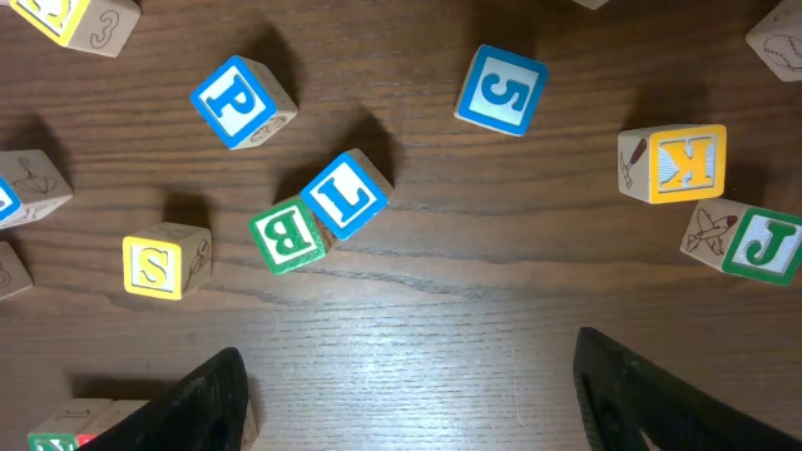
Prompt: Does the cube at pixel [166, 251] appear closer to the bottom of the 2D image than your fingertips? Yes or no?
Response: No.

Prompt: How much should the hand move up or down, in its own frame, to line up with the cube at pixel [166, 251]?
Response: 0.023 m down.

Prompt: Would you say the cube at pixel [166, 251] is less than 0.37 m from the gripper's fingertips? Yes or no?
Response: Yes.

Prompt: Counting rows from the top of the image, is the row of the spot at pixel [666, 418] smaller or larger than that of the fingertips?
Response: Larger.

